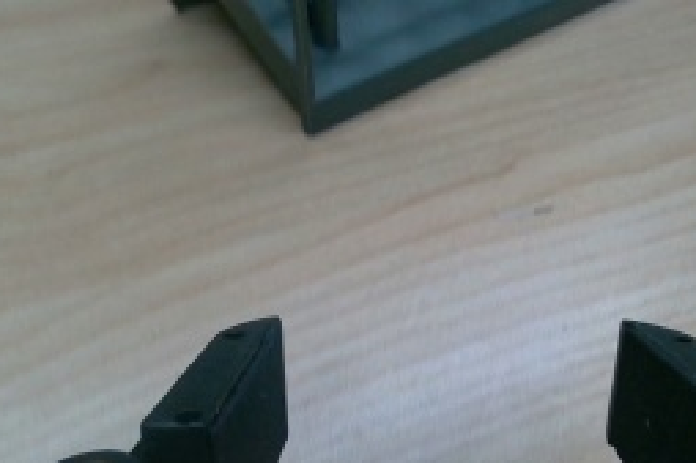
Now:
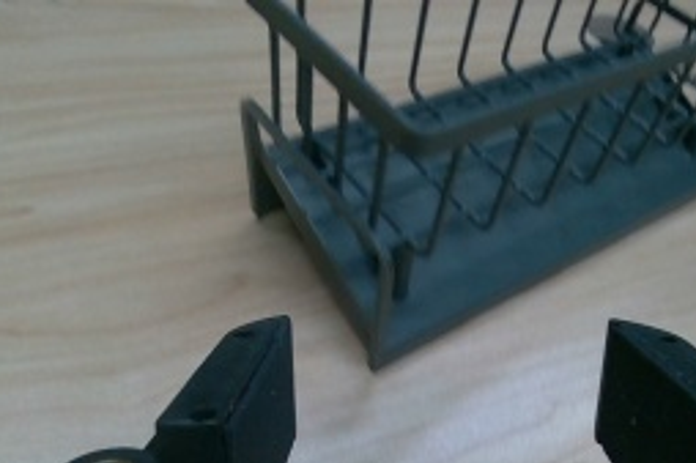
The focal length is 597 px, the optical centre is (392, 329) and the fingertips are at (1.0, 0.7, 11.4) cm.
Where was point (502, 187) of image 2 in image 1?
out of view
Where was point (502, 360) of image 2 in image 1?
[457, 120]
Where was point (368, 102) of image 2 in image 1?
out of view
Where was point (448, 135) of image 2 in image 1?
out of view
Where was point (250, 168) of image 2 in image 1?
out of view
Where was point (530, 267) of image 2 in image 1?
[480, 19]
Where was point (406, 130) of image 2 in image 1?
out of view
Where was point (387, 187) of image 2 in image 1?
out of view
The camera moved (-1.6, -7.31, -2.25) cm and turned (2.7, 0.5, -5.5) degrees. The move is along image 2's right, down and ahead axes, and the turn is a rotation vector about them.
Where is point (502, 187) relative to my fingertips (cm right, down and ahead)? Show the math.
In image 1: out of view, so can't triangulate
Depth by eye: about 22.1 cm
Right of the camera = (x - centre x) * depth / focal length = (502 - 392) * 22.1 / 597 = 4.1 cm
Down from the camera = (y - centre y) * depth / focal length = (187 - 329) * 22.1 / 597 = -5.3 cm
Offset = (right, down, depth) - fingertips = (4.1, -5.3, 22.1) - (1.0, 0.7, 11.4) = (3.1, -6.0, 10.7) cm
Would closing now pinch that exact spot? no
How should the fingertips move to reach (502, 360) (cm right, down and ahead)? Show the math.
In image 1: (457, 120)
Lens distortion: small
Corrected for the turn = (457, 120) rotated by (-2.7, -0.5, 5.5) degrees = (469, 158)
Disparity in y = 158 - 360 = -202 px
Pixels from centre = 158 - 329 = -171 px
Depth = (focal length * move down - pixels from centre * move ahead) / disparity = (597 * (-7.31) - (-171) * (-2.25)) / (-202) = (-4364.07 - 384.75) / (-202) = -4748.82 / (-202) = 23.5 cm
Right of the camera = (x - centre x) * depth / focal length = (502 - 392) * 23.5 / 597 = 4.3 cm
Down from the camera = (y - centre y) * depth / focal length = (360 - 329) * 23.5 / 597 = 1.2 cm
Offset = (right, down, depth) - fingertips = (4.3, 1.2, 23.5) - (1.0, 0.7, 11.4) = (3.3, 0.5, 12.1) cm
Would closing now pinch that exact spot? no
